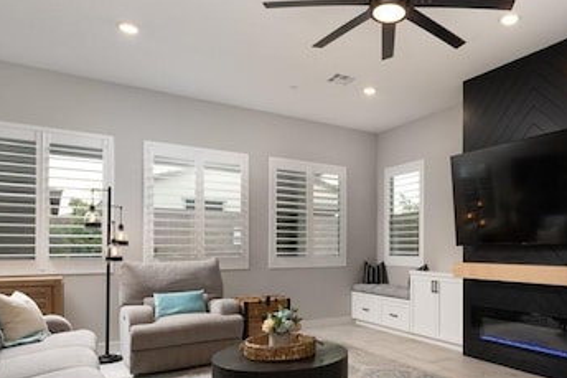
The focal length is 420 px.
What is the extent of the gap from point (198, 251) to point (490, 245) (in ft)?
11.8

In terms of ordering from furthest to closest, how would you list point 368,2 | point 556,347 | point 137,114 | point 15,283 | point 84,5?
point 137,114, point 15,283, point 84,5, point 556,347, point 368,2

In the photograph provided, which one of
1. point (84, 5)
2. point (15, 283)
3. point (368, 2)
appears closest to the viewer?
point (368, 2)

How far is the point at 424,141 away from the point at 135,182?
3.77 m

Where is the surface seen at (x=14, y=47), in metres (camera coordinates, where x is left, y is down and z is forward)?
(2.41, -1.28, 4.87)

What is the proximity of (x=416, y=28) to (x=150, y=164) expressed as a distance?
350 cm

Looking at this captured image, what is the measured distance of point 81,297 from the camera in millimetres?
5210

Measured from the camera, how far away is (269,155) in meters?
6.29

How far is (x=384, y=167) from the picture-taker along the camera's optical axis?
265 inches

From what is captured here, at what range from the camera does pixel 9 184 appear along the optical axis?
512cm

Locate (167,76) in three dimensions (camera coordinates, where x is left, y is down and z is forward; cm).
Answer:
(119, -120, 530)

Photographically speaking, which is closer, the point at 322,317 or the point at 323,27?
the point at 323,27

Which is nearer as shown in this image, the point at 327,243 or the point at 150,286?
the point at 150,286

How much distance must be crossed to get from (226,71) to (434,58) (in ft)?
7.26

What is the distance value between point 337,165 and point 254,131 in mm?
1335

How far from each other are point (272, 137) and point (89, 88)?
2162mm

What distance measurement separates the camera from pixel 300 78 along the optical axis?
16.3 ft

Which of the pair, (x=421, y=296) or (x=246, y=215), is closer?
(x=421, y=296)

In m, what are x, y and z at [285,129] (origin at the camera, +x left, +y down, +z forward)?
(-0.11, -0.83, 6.43)

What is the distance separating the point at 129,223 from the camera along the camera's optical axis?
18.0 ft

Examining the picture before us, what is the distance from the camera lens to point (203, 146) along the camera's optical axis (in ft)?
19.5

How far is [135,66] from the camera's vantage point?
5.09 meters

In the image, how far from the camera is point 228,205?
597 cm
